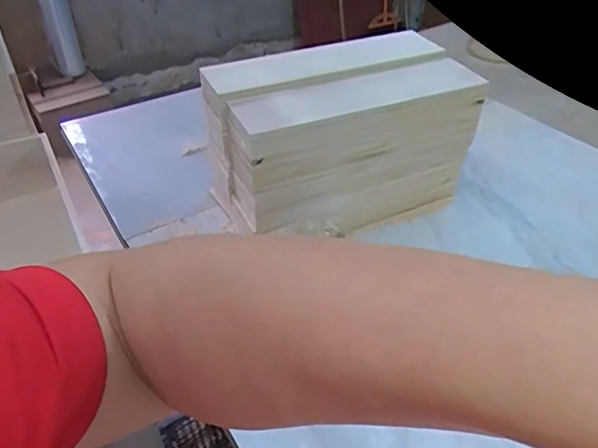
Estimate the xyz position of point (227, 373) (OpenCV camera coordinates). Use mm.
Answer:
(-25, 53, 171)

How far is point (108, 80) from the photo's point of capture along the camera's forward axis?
2419mm

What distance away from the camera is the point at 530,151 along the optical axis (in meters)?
0.890

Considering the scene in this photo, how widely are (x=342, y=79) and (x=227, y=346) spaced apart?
52.3 centimetres

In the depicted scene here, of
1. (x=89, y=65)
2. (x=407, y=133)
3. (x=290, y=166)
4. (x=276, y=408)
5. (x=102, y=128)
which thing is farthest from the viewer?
(x=89, y=65)

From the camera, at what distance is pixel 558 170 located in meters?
0.839

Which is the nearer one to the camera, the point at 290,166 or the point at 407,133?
the point at 290,166

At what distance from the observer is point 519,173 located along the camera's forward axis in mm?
833

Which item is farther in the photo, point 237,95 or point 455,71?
point 455,71

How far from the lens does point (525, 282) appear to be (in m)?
0.118

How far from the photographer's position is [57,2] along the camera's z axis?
2.275 meters

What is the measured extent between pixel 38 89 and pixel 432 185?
6.755 ft

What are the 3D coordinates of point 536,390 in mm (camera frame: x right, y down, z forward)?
(52, 36, 106)

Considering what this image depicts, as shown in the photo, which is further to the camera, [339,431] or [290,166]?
[290,166]

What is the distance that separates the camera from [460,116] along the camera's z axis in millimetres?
663

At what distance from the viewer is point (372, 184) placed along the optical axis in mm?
683

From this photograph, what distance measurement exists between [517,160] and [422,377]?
0.839 meters

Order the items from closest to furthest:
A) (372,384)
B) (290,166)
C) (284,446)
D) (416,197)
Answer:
1. (372,384)
2. (284,446)
3. (290,166)
4. (416,197)

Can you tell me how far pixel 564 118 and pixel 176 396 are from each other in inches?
41.40

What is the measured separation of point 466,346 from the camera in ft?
0.387

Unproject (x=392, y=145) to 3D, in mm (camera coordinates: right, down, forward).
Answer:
(125, -105, 647)

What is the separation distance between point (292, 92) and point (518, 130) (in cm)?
57.2
